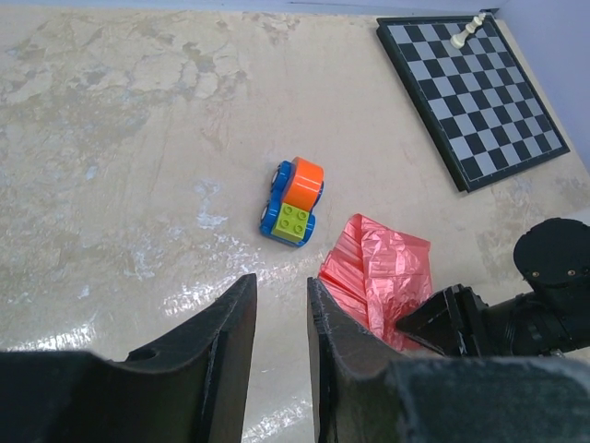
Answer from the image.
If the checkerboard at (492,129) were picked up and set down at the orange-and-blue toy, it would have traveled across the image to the left.
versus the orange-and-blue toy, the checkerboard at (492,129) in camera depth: farther
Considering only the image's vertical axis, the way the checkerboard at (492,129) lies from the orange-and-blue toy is up.
